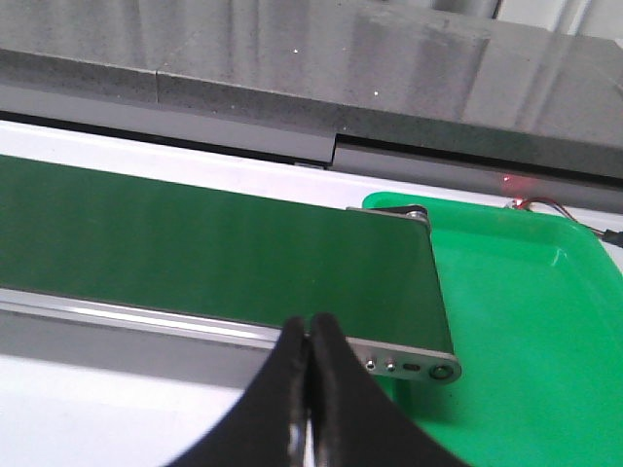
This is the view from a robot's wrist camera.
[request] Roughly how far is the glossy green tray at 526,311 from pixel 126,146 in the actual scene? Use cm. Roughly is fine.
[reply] 50
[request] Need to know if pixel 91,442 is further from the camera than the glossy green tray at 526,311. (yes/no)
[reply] no
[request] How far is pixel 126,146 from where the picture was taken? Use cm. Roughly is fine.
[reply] 61
